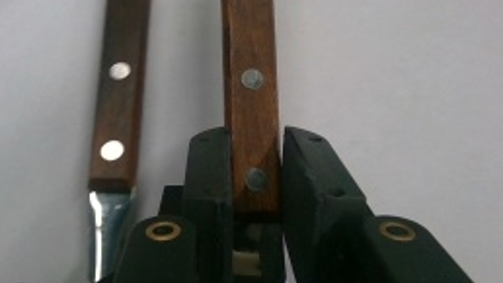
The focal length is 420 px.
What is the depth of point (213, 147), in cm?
9.1
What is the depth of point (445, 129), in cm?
14.3
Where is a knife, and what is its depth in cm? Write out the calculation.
Pixel: (117, 123)
Endpoints: (96, 108), (141, 112)
Size in pixels = sqrt((141 - 96)^2 + (112 - 108)^2) = 45 px
Actual size ≈ 1.3 cm
Depth = focal length * actual size / size in pixels = 420 * 1.3 / 45 = 12.1 cm
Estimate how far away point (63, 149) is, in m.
0.13
